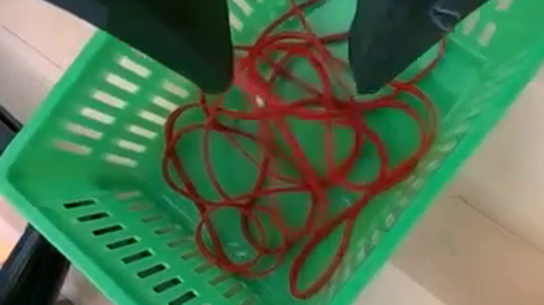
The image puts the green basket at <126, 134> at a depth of 20 centimeters.
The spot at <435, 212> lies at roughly 18 centimeters from the camera.
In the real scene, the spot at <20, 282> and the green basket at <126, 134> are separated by 6 centimeters, point to point.
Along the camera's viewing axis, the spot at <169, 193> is 21 centimeters out.
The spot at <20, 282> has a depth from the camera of 19 centimeters.
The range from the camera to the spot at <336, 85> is 19 centimeters.
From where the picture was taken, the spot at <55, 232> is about 16 centimeters away.
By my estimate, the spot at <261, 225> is 20 centimeters from the camera.
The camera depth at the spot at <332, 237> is 19 centimeters.
